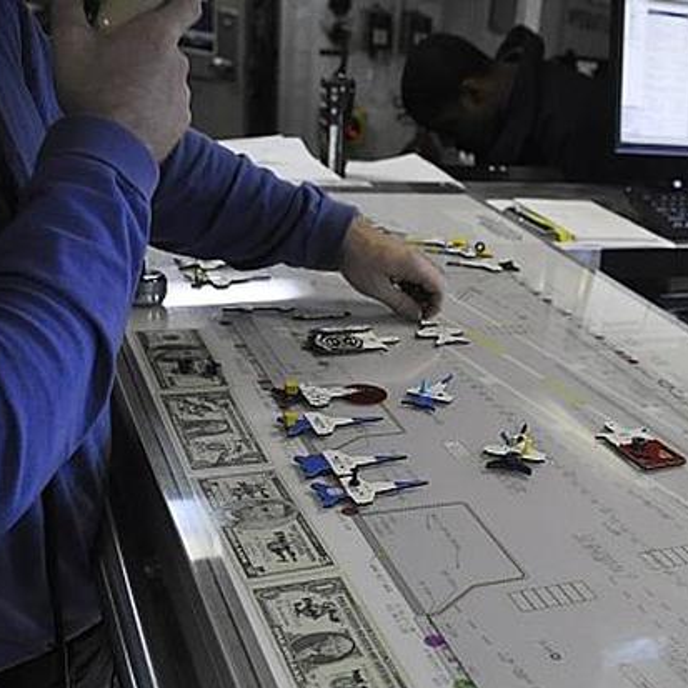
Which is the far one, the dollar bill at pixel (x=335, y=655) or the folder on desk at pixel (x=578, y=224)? the folder on desk
